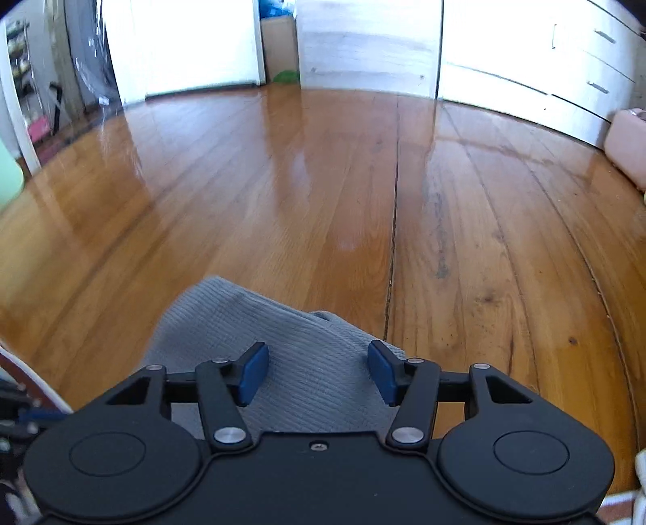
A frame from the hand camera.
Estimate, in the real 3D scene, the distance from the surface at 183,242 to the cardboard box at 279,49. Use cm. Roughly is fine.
101 cm
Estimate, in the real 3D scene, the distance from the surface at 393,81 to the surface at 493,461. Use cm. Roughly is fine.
113 cm
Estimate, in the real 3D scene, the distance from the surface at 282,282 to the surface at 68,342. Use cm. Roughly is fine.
23 cm
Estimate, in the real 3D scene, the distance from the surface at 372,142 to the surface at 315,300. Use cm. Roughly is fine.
38 cm
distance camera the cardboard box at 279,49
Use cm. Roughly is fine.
88 cm
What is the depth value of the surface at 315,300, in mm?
256 mm
